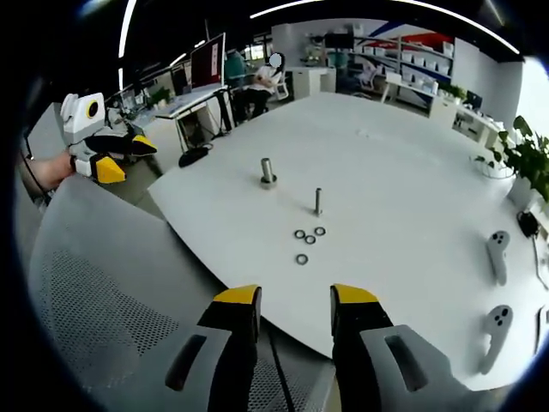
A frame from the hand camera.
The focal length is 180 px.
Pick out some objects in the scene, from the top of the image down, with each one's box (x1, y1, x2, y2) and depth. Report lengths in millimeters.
1. white desk: [286, 67, 336, 100], 2847 mm
2. white desk: [132, 83, 234, 173], 1521 mm
3. white desk: [149, 94, 549, 389], 359 mm
4. thin metal bolt: [261, 158, 274, 183], 350 mm
5. black metal ring: [296, 254, 309, 265], 268 mm

